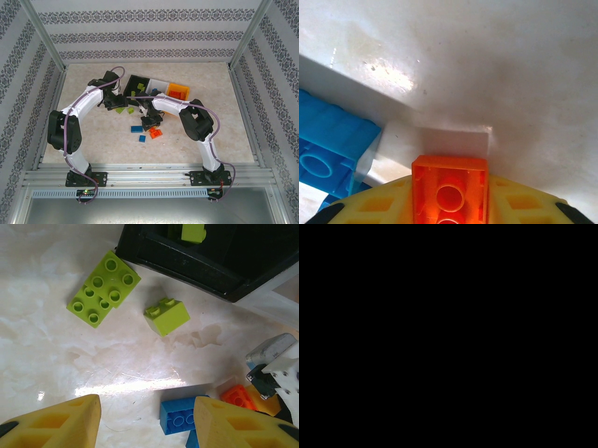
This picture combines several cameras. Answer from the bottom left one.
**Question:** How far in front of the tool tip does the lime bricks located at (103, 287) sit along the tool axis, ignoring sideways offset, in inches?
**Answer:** ~2.9in

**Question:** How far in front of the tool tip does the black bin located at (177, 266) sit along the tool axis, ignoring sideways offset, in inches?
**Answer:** ~3.4in

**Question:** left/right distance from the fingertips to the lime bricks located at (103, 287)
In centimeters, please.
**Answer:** 3.4cm to the left

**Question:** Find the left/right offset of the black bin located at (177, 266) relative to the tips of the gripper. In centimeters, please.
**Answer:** 2.3cm to the right

